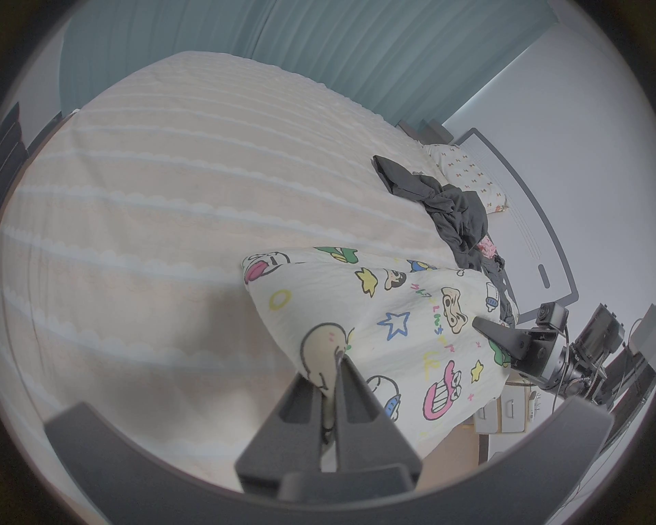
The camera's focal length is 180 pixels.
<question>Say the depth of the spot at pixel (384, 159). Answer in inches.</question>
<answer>That's 16.5 inches.</answer>
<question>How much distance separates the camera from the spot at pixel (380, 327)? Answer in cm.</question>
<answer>10.5 centimetres, roughly.</answer>
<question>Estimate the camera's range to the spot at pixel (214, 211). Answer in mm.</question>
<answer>Around 177 millimetres.</answer>
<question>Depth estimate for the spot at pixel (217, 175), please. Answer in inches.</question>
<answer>Close to 7.8 inches.</answer>
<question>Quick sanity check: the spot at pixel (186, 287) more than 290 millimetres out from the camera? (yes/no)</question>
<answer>no</answer>
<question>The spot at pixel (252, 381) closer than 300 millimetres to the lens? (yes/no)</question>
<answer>yes</answer>
